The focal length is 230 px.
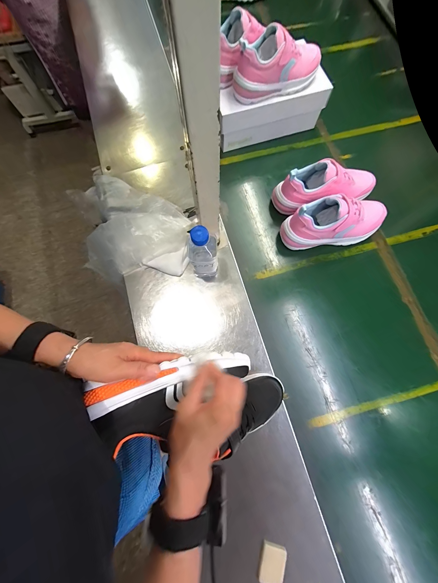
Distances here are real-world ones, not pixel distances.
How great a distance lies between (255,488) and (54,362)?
1.378ft

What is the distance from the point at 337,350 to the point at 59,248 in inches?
55.94

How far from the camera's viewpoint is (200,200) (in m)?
0.387

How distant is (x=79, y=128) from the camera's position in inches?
53.28

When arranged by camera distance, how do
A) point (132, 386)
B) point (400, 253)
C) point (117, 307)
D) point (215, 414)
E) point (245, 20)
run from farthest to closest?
1. point (117, 307)
2. point (400, 253)
3. point (245, 20)
4. point (132, 386)
5. point (215, 414)

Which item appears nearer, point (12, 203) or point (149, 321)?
point (149, 321)

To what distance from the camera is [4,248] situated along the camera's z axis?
1267 millimetres

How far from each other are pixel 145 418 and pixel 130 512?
0.145 metres

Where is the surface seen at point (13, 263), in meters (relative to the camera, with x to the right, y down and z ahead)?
(-1.144, -0.153, 1.288)

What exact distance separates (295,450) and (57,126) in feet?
6.472

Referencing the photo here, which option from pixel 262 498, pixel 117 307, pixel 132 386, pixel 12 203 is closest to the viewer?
pixel 132 386

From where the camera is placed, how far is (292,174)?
20.00 inches

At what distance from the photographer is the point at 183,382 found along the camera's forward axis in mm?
307

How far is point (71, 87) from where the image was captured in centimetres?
100.7

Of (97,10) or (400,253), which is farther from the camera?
(97,10)

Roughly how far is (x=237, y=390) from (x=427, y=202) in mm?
1005

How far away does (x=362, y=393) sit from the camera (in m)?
0.503

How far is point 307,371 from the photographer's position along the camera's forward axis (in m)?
0.514

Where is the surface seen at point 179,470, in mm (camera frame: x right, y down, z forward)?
(-40, 181, 234)

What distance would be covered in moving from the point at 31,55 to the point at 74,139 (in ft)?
1.101

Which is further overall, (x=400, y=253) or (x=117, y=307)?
(x=117, y=307)

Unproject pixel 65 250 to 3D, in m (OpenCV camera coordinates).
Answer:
(-0.852, -0.226, 1.286)

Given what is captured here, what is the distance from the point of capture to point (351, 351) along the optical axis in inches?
20.83
